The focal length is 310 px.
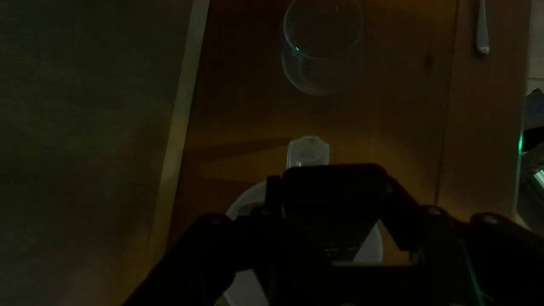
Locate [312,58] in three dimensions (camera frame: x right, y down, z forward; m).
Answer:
(0.036, -0.090, 0.293)

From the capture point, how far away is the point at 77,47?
222 mm

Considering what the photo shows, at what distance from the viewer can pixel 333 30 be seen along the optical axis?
11.50 inches

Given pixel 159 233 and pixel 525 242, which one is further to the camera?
pixel 159 233

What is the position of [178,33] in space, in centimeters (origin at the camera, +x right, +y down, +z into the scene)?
(-10.7, -13.7, 35.2)

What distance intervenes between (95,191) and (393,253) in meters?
0.310

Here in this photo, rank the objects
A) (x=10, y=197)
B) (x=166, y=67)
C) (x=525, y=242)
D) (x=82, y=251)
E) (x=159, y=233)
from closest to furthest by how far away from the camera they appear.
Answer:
(x=525, y=242), (x=10, y=197), (x=82, y=251), (x=166, y=67), (x=159, y=233)

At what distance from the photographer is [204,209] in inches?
15.54

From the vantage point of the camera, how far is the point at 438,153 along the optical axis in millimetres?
358

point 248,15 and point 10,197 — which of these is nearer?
point 10,197

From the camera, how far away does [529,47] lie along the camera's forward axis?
0.355 metres

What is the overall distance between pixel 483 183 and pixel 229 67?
33.1 centimetres

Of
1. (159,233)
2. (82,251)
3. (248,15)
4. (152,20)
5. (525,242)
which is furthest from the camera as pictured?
(248,15)

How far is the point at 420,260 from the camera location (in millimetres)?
96

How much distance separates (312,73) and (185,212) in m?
0.237

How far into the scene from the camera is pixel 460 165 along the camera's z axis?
13.90 inches

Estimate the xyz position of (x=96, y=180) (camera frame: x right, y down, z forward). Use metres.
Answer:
(-0.147, 0.021, 0.259)

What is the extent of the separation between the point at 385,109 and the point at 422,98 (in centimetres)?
4.4

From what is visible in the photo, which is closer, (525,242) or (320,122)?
(525,242)

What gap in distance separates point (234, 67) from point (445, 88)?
258mm

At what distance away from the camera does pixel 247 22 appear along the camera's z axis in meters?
0.412

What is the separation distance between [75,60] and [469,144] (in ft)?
1.280

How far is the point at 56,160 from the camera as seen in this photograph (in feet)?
0.714
